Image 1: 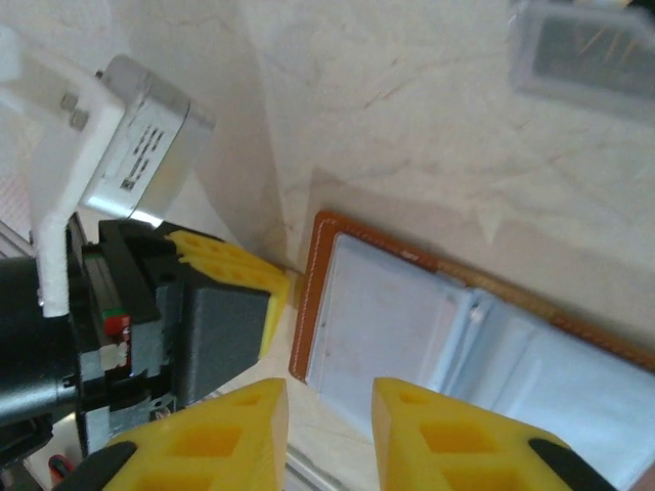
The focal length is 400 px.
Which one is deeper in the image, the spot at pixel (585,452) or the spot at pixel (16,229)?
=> The spot at pixel (16,229).
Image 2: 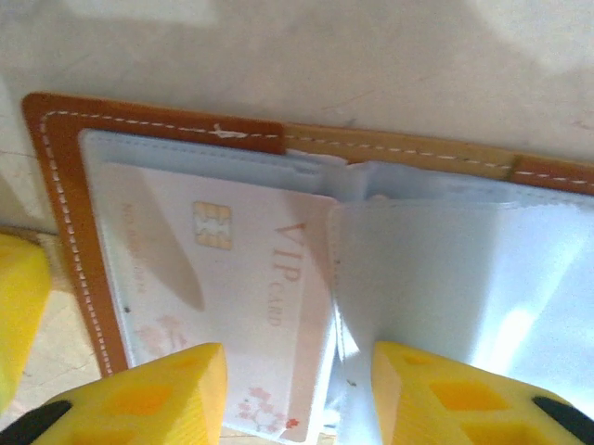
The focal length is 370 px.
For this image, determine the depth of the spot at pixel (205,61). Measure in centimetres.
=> 7.2 cm.
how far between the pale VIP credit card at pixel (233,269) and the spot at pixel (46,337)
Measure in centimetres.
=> 8.9 cm.
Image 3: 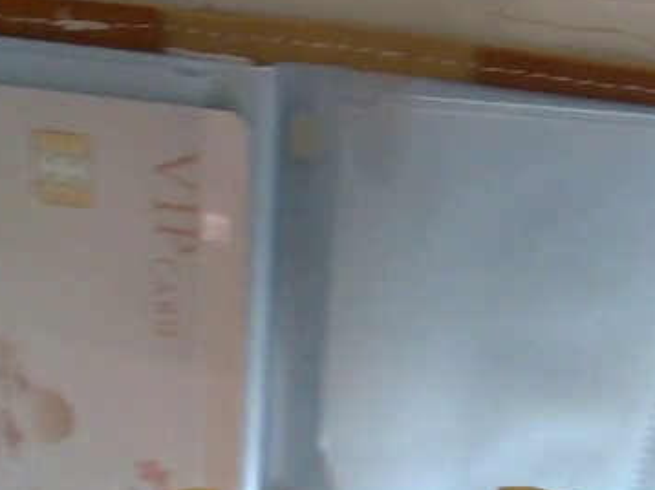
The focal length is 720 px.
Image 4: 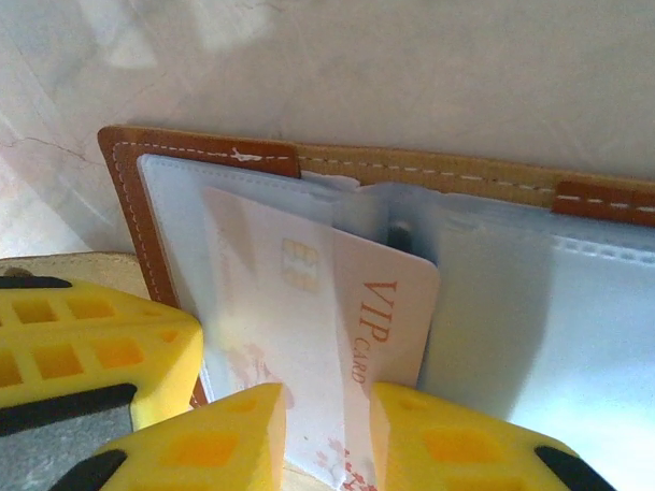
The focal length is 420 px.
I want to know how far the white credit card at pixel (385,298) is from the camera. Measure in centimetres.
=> 8.1 cm.
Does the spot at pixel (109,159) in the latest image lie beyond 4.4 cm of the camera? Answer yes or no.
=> Yes.
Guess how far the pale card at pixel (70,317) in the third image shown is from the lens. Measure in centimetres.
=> 11.3 cm.
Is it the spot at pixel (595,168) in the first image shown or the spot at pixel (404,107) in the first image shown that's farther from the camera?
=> The spot at pixel (404,107) in the first image shown.
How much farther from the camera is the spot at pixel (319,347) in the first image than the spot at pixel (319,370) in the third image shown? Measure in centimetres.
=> 9.5 cm.
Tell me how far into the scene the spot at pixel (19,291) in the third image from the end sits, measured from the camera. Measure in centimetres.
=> 9.0 cm.
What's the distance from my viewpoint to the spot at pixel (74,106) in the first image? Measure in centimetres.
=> 10.8 cm.
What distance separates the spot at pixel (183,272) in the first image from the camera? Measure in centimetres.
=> 15.1 cm.
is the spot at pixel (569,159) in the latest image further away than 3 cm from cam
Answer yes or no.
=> Yes.
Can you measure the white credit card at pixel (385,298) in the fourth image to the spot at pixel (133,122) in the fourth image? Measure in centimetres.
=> 7.4 cm.
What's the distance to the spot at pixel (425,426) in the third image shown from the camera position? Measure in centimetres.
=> 11.1 cm.
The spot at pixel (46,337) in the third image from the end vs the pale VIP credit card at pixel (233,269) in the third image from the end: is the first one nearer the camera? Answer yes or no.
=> No.
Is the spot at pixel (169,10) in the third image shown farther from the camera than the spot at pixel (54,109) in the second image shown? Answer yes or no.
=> Yes.
